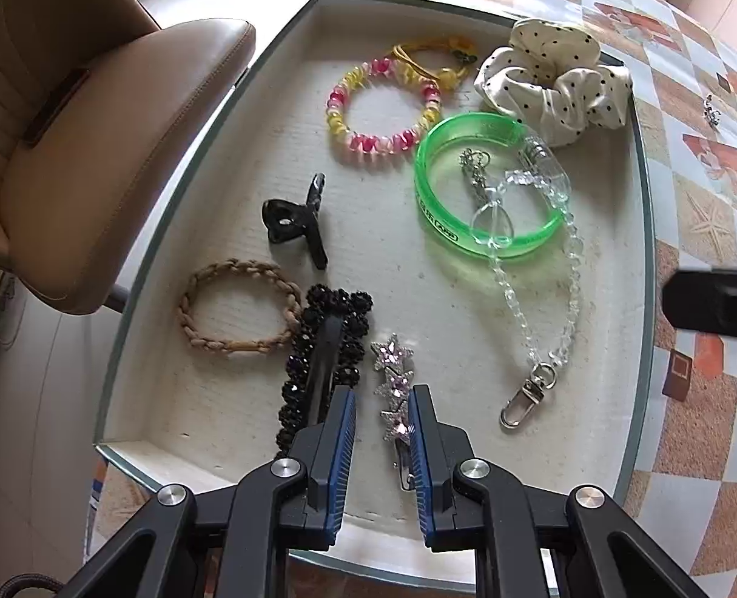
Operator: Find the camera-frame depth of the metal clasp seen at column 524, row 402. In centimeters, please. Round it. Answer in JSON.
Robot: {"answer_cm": 15}
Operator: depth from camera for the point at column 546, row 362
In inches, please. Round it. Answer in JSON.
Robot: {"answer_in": 6}
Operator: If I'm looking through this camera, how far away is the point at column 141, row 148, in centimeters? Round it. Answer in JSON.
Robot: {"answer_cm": 36}
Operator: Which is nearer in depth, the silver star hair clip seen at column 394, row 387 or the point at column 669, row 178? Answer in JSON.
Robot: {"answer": "silver star hair clip seen at column 394, row 387"}
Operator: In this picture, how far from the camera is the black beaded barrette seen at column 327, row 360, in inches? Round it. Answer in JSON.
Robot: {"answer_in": 6}
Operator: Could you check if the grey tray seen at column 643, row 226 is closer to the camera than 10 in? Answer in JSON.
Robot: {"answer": true}
